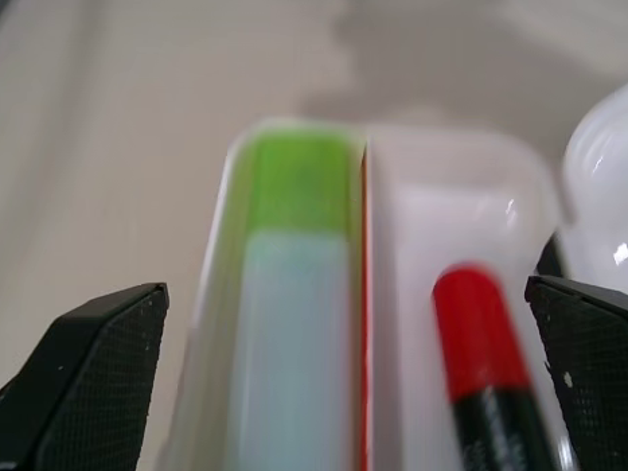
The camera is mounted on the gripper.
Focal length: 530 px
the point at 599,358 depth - 3.1 in
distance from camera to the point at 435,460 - 5.0 in
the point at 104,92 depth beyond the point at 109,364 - 4.6 in
